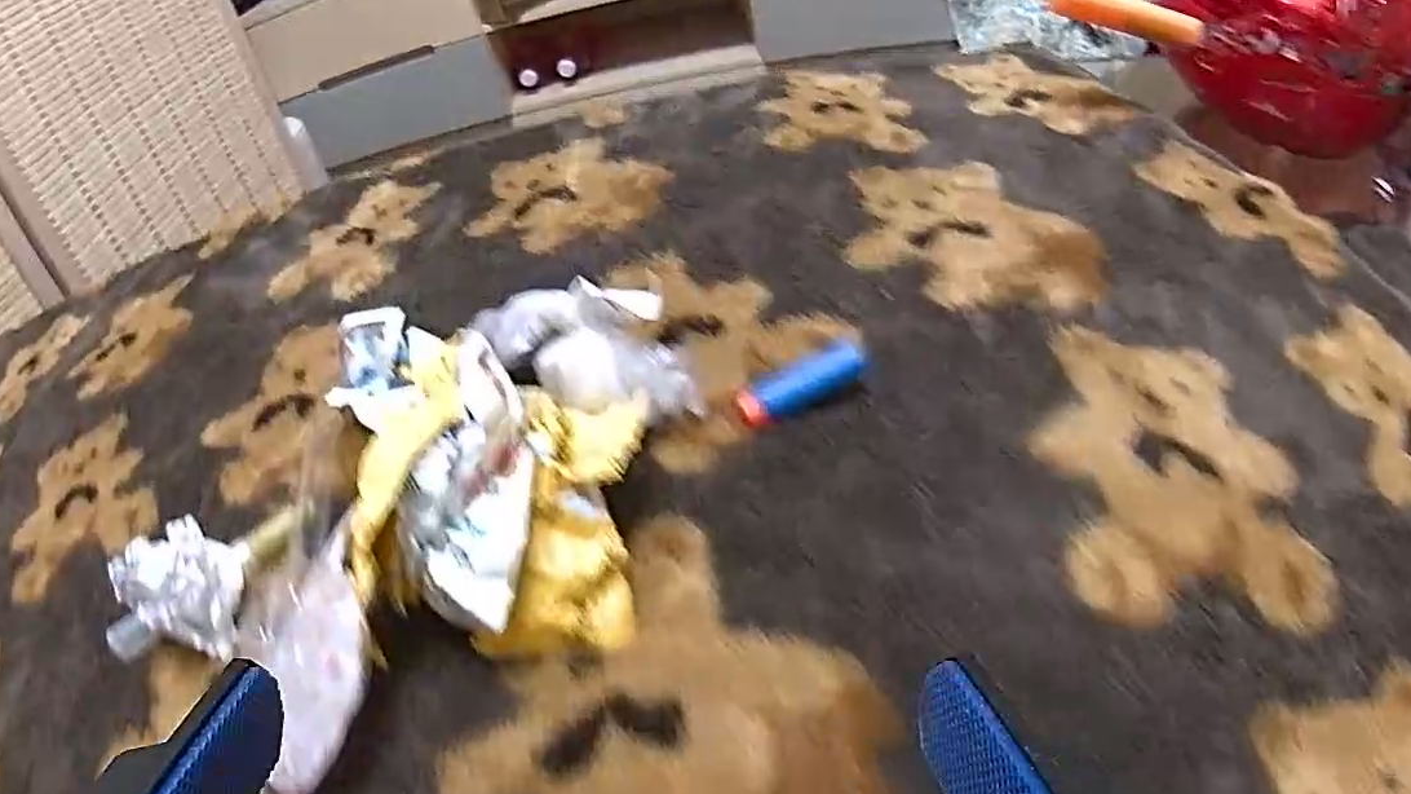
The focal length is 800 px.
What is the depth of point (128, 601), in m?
0.25
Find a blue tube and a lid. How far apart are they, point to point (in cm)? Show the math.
Blue tube: pixel (804, 380), depth ≈ 25.6 cm
Lid: pixel (319, 678), depth ≈ 20.3 cm
Difference across the image ≈ 16.8 cm
Depth difference = 25.6 − 20.3 = 5.3 cm
Straight-line distance = √(difference across the image² + depth difference²) = √(16.8² + 5.3²) = 17.6 cm
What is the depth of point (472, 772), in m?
0.20
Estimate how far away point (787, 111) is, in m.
0.44
